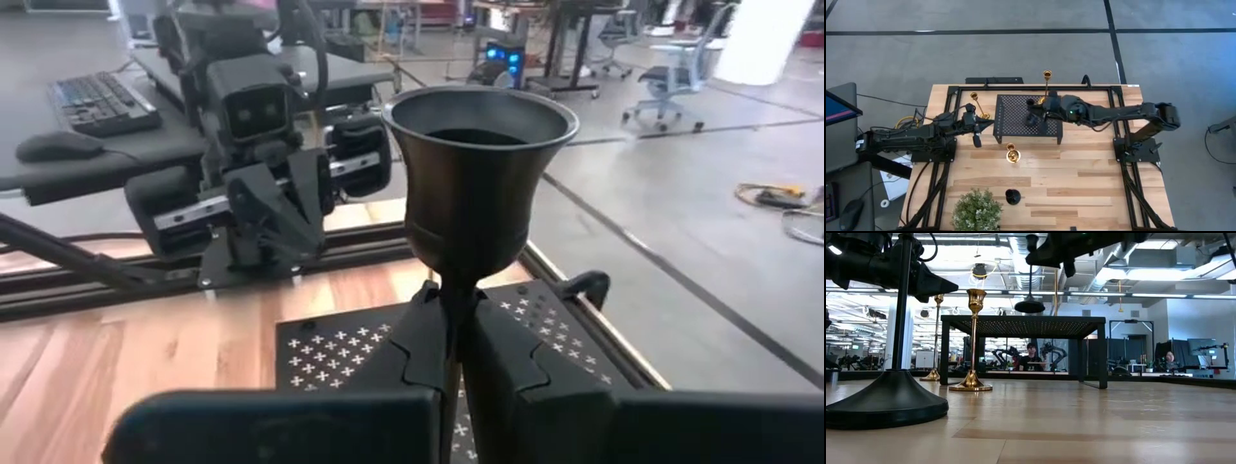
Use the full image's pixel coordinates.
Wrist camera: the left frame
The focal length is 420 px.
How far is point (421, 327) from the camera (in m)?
0.079
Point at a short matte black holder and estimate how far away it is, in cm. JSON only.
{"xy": [479, 168], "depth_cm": 7.7}
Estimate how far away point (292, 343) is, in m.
0.281
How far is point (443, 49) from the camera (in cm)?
532.5
